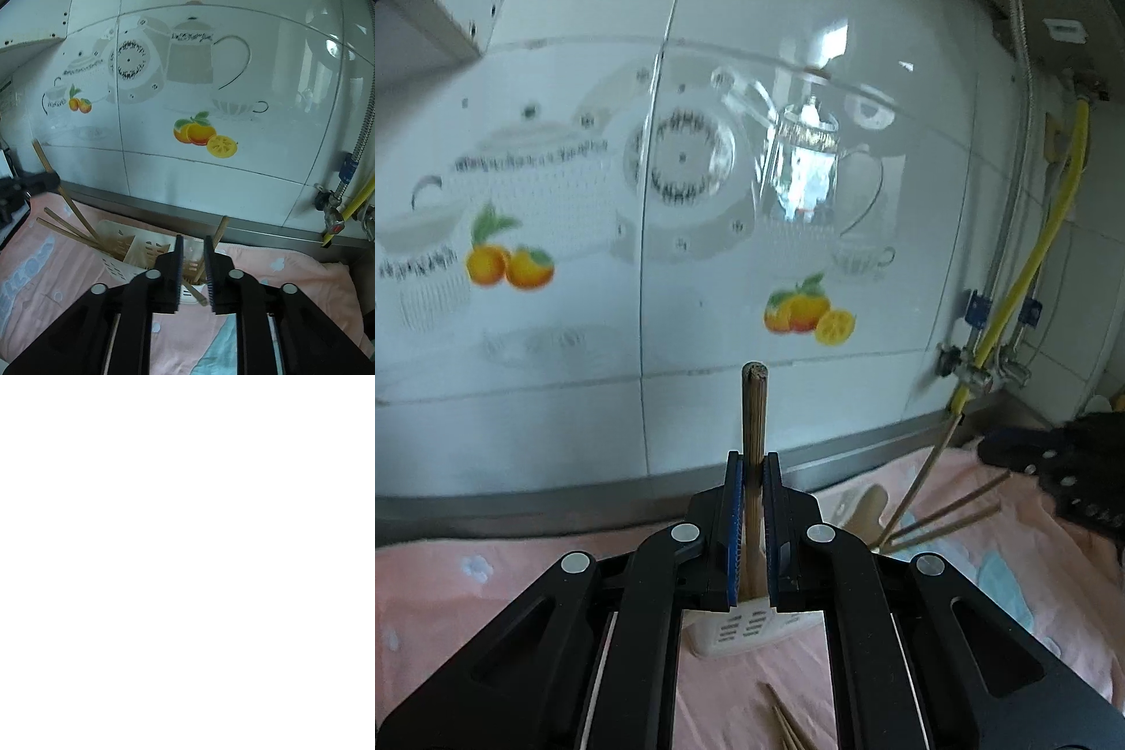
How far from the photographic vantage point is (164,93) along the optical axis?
0.763ft

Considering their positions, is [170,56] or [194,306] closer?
[170,56]

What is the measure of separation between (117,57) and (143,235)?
0.29 meters

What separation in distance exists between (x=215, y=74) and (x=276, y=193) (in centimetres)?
21.7

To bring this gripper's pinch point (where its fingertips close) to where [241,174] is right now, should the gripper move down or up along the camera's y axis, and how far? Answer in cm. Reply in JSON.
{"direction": "up", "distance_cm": 6.4}

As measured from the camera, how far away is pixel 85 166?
0.36 m

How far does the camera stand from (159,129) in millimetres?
269

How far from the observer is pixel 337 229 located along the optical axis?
20.3cm

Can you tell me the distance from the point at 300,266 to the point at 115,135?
47.0cm

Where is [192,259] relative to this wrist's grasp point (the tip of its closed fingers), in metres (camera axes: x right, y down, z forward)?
(0.005, 0.082, 0.162)

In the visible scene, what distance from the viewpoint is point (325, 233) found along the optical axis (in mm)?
301

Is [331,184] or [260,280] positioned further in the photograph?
[260,280]

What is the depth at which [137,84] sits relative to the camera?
23.0 centimetres

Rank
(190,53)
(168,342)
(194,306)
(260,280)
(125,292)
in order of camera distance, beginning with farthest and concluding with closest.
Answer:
(260,280)
(194,306)
(168,342)
(190,53)
(125,292)

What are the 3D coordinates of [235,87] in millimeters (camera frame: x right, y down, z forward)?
(64, -135, 204)

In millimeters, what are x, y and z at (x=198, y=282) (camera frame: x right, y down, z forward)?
(15, 139, 234)

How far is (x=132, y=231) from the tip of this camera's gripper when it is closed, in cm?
18.4

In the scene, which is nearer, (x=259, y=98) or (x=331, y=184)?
(x=259, y=98)

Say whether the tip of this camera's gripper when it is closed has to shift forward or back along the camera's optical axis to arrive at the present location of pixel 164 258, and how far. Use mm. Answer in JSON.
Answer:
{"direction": "back", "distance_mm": 36}

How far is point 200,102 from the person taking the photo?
22.9 cm

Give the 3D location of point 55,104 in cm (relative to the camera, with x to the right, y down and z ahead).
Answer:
(-28.6, -18.3, 27.4)

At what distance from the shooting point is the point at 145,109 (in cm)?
25.3

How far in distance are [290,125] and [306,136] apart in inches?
1.25

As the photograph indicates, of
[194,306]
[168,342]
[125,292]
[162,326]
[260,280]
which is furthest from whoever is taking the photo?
[260,280]

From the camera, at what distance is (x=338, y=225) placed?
0.656 feet

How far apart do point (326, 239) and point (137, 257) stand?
0.39m

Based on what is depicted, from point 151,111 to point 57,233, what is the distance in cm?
42.8
